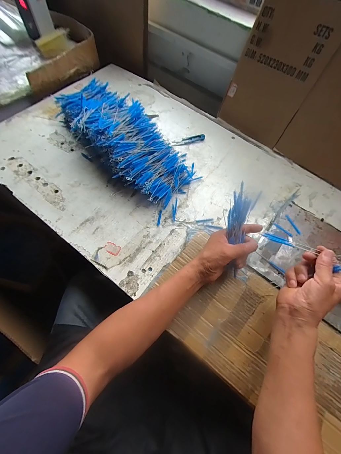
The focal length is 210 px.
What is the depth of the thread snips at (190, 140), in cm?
64.1
